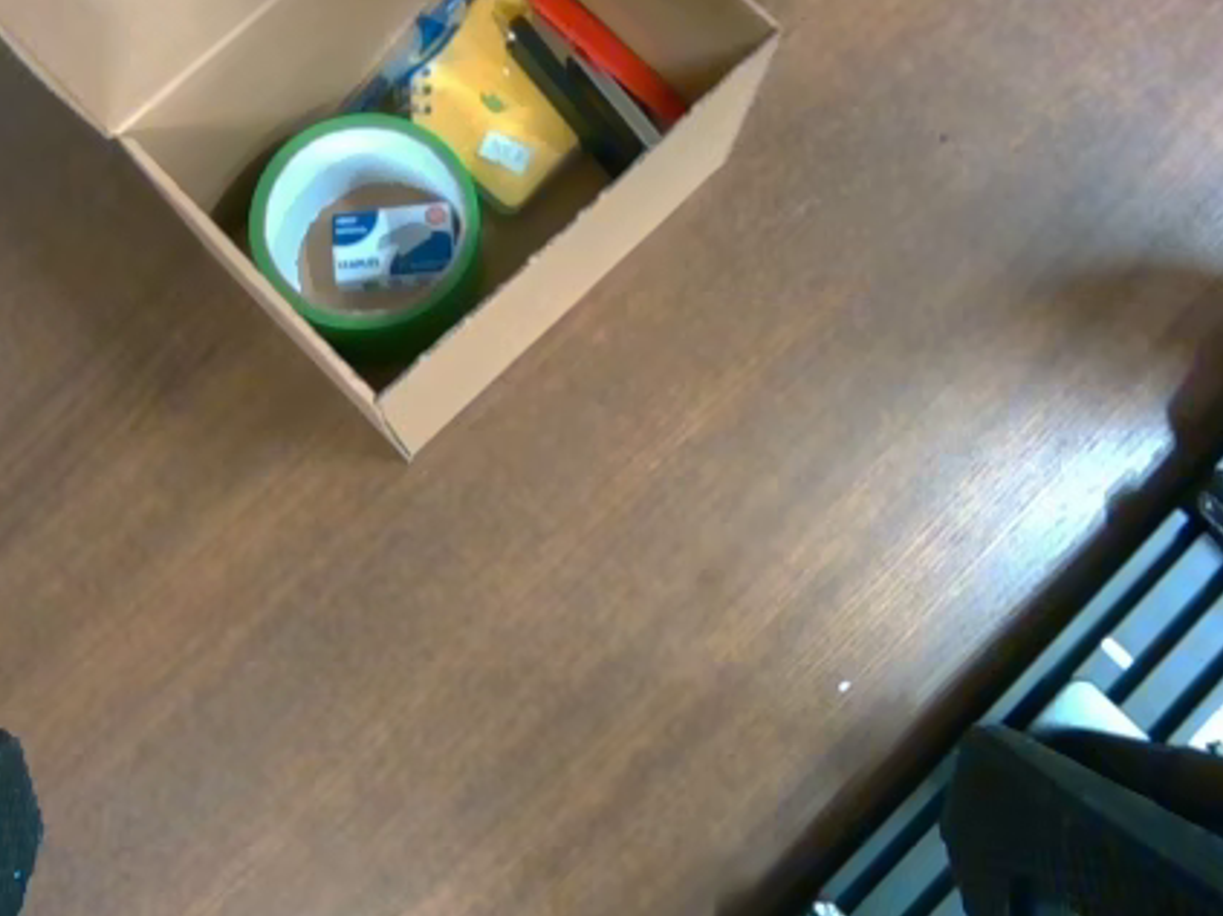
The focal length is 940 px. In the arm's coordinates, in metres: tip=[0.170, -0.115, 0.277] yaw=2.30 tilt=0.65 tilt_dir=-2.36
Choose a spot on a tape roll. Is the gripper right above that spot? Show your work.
Tape roll: at (362, 151)
Going straight down, the gripper lands at: (525, 668)
Offset right in the image ≈ -0.069 m
Offset up in the image ≈ 0.206 m
Image right, in the arm's axes = (cos(yaw), sin(yaw)) = (cos(2.30), sin(2.30)) = (-0.666, 0.746)
Image up, in the arm's axes = (-sin(yaw), cos(yaw)) = (-0.746, -0.666)
Move = offset right · image right + offset up · image up = -0.069 · (-0.666, 0.746) + 0.206 · (-0.746, -0.666) = (-0.108, -0.189) m
Target = tip + move = (0.170, -0.115) + (-0.108, -0.189) = (0.062, -0.304) m
Length of the move = √((-0.108)² + (-0.189)²) = 0.218 m
Lined up (within 0.02 m)? 0.218 ≥ 0.02, so no
